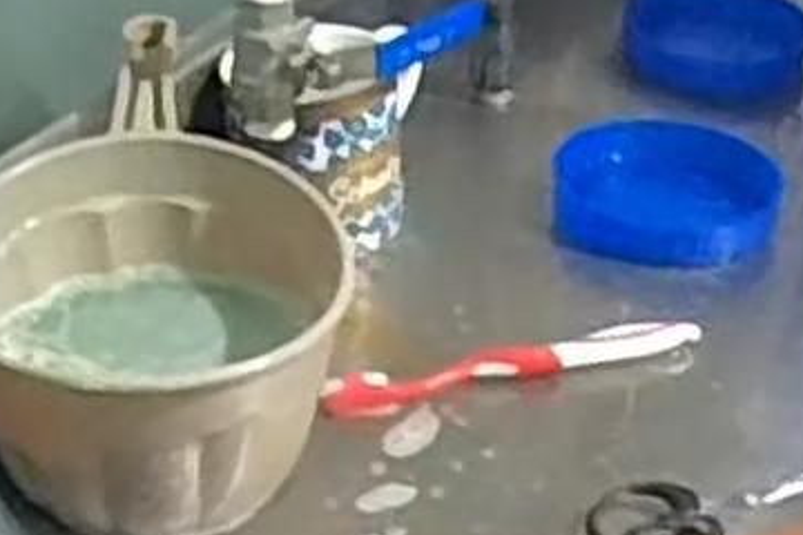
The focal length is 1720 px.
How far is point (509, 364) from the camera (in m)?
0.796
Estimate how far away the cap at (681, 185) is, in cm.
93.6
